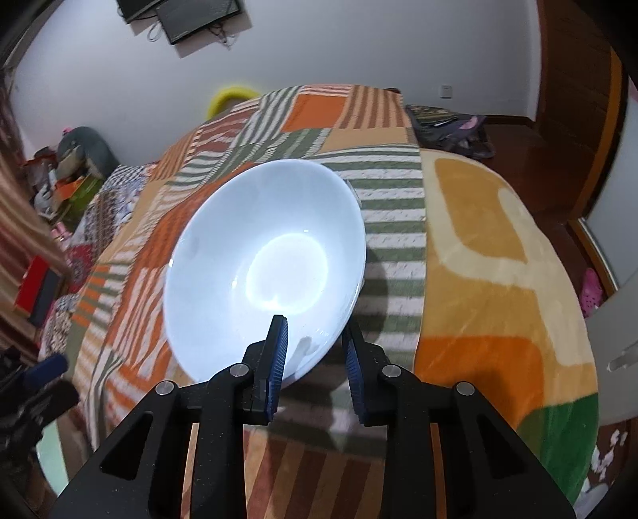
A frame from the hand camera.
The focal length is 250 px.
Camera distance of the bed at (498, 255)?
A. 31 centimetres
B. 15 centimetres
B. 15 centimetres
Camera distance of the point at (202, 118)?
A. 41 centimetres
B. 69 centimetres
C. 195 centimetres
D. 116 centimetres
D. 116 centimetres
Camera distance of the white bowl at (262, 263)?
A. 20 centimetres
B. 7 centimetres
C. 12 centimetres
A. 20 centimetres
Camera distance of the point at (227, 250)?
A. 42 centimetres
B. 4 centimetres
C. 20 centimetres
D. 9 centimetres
C. 20 centimetres
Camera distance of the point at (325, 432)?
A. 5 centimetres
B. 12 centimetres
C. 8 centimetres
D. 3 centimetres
B. 12 centimetres
